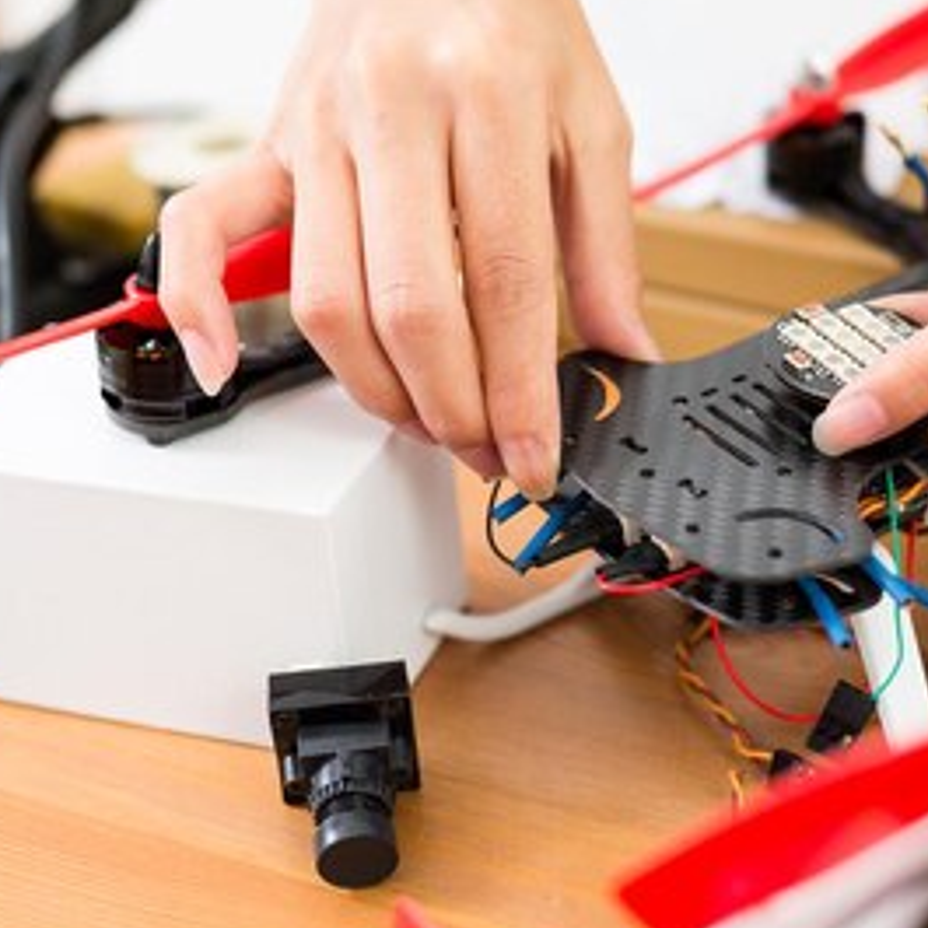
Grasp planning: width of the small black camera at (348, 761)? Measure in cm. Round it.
It measures about 3 centimeters.

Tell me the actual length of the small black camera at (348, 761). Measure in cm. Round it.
Estimated 4 centimeters.

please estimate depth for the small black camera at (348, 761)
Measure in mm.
576 millimeters from the camera.

